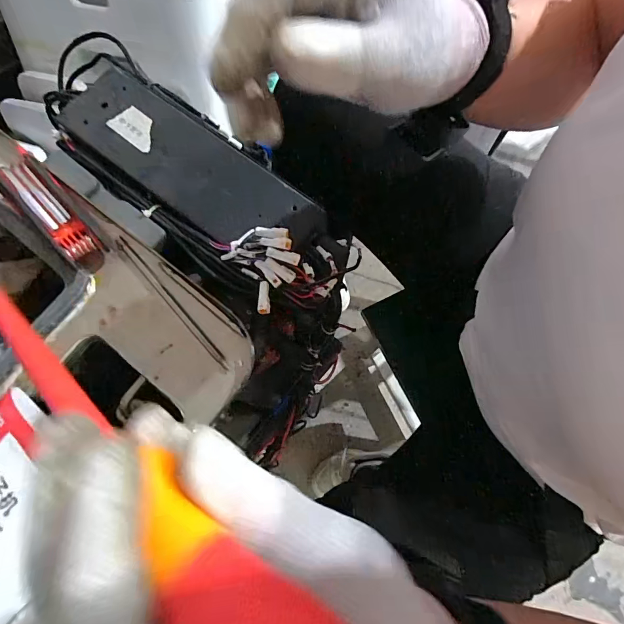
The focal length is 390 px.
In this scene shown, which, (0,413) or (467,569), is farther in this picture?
(467,569)

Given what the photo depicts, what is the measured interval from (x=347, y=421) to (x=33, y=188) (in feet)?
2.356

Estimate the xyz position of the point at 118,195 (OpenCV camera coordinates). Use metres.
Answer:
(-0.178, -0.107, 0.347)

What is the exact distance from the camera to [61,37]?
70.9 cm

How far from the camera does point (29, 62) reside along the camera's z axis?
2.429ft

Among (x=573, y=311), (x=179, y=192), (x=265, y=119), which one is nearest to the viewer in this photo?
(x=265, y=119)

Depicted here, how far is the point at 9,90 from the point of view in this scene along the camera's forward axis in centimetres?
96.9

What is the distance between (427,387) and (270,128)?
476 mm

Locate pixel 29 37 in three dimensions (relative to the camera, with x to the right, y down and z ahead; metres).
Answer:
(-0.532, -0.516, 0.702)

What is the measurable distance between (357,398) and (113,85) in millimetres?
721

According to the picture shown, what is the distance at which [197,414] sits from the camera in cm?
29.1

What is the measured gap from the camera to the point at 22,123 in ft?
2.446

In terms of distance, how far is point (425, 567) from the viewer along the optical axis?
408 millimetres

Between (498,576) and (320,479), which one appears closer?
(498,576)

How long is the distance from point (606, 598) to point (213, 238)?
102.0cm

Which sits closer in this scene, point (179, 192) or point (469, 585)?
point (179, 192)

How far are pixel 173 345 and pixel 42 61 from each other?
2.624 feet

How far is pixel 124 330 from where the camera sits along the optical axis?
309mm

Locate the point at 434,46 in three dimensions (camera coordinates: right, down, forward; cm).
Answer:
(5.2, -11.4, 16.5)

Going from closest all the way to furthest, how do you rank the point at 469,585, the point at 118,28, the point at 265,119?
1. the point at 265,119
2. the point at 469,585
3. the point at 118,28

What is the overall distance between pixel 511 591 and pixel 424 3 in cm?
48.3

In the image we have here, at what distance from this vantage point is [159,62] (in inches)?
29.08

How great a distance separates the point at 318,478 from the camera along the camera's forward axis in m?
0.796
